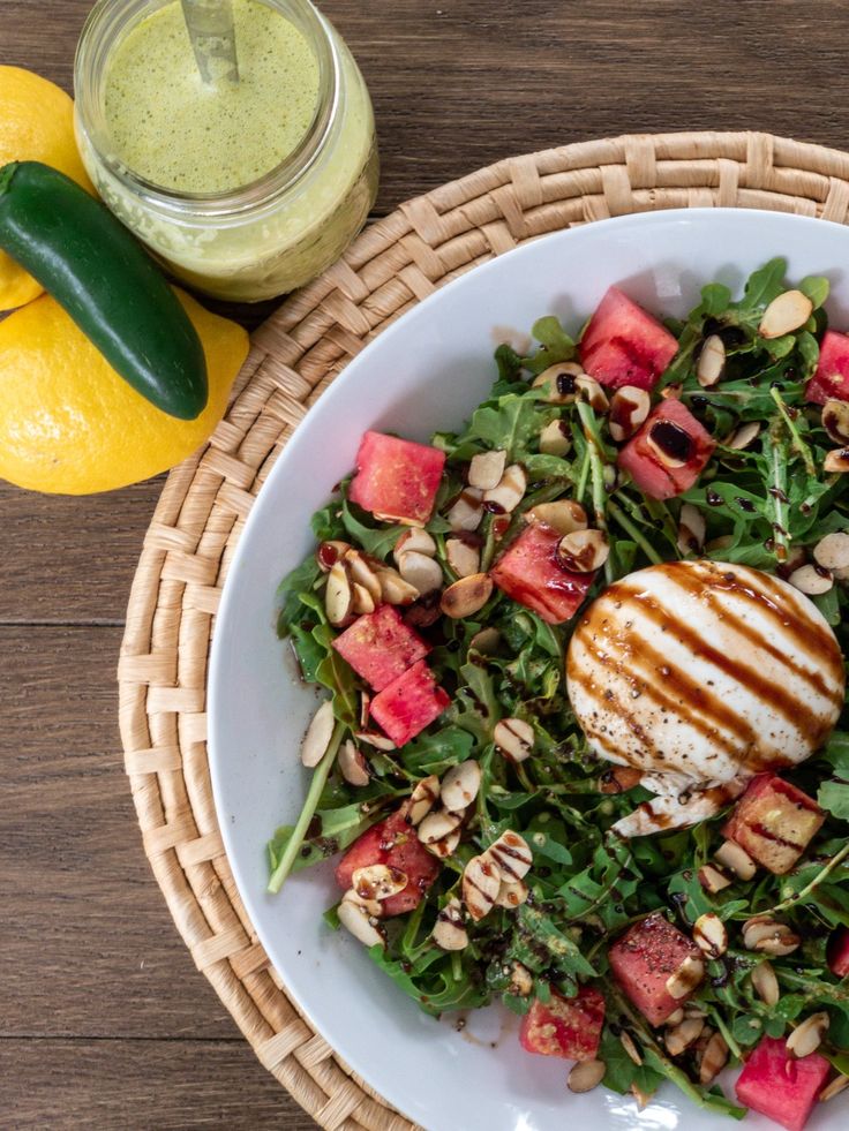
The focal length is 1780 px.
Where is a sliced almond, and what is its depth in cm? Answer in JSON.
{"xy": [318, 734], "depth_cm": 48.9}
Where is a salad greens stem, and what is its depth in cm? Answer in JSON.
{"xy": [307, 809], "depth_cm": 48.2}
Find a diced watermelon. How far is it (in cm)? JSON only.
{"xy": [651, 964], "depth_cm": 48.0}
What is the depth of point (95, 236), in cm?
46.3
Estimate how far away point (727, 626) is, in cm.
45.9
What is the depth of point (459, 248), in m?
0.51
